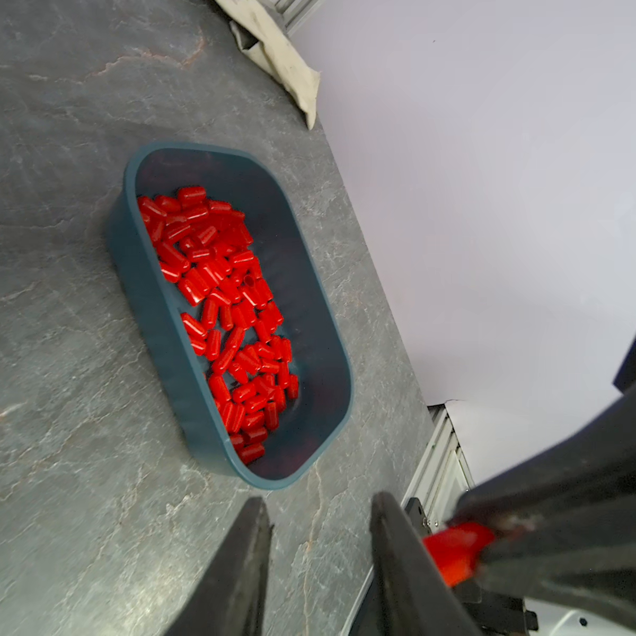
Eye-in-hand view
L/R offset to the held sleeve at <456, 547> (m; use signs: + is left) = -0.034
